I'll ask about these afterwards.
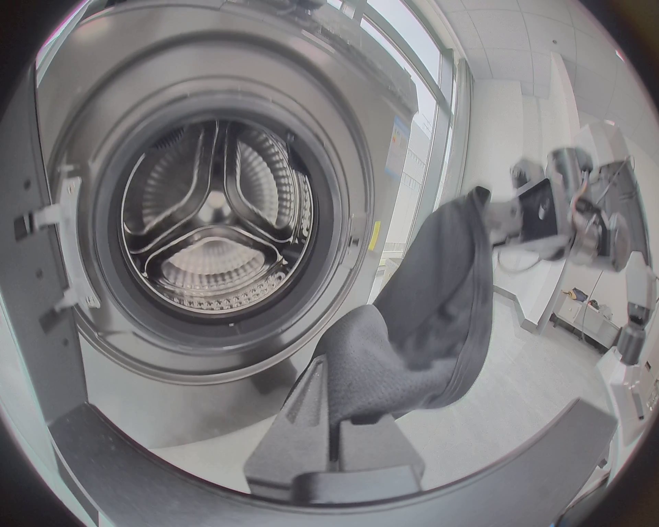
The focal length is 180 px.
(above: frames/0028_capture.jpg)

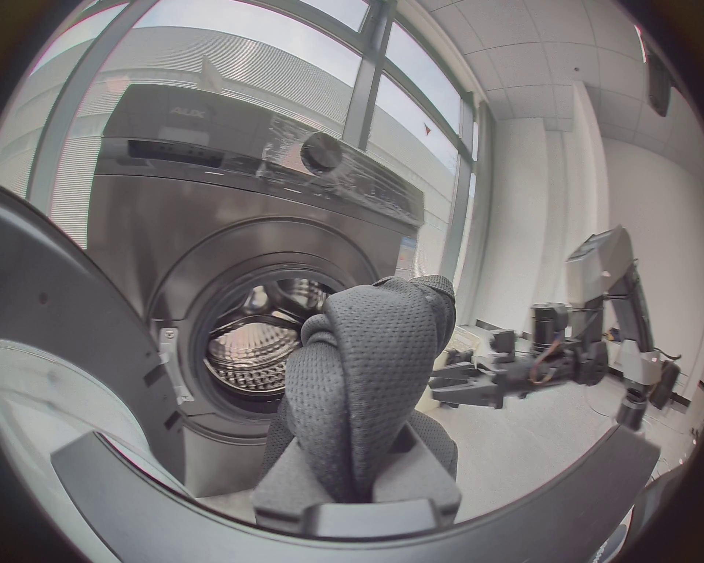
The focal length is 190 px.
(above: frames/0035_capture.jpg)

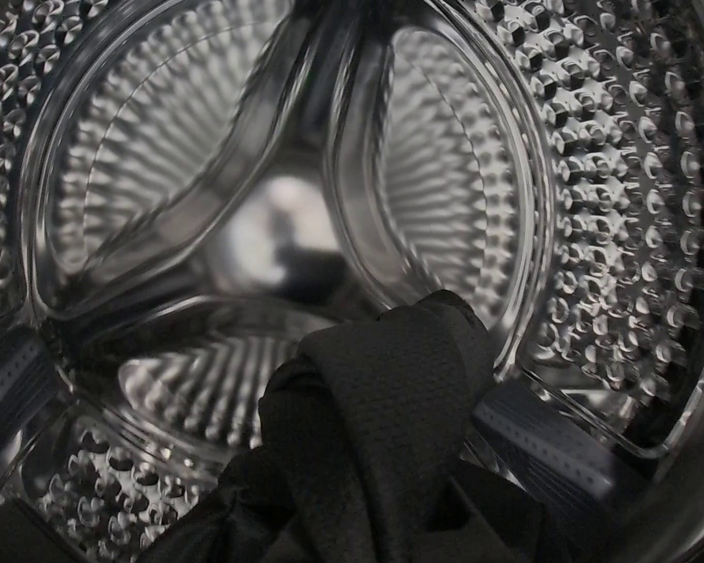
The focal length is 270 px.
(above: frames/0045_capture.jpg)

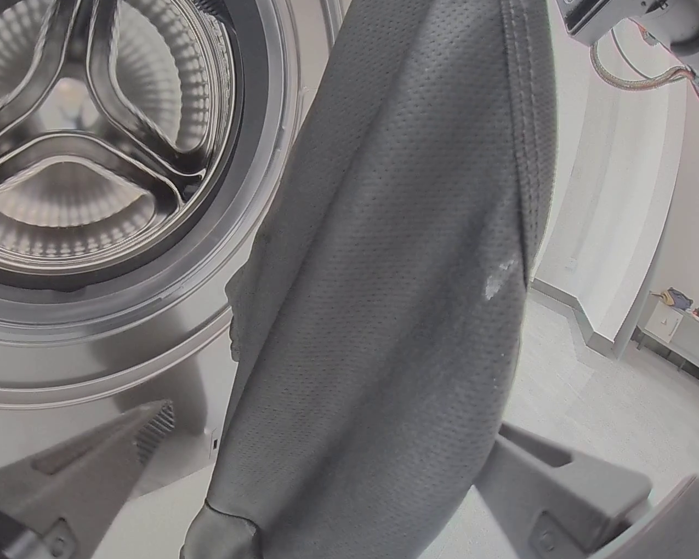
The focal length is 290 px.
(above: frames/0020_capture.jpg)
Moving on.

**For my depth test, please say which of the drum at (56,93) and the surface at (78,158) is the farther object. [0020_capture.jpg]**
the surface at (78,158)

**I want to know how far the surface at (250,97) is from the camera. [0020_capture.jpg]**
20.7 cm

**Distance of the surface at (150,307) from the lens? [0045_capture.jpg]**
17.6 cm

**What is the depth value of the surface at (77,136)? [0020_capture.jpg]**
25.3 cm

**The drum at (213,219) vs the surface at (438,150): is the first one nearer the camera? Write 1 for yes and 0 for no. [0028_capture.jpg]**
1

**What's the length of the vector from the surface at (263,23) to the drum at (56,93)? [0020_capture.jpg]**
32.2 cm

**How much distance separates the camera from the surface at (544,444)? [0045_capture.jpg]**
14.9 cm

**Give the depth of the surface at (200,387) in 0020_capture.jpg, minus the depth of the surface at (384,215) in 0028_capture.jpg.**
-6.6 cm

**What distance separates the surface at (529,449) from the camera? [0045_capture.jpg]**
15.6 cm

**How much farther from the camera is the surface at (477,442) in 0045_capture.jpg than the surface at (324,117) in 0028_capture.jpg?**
2.9 cm

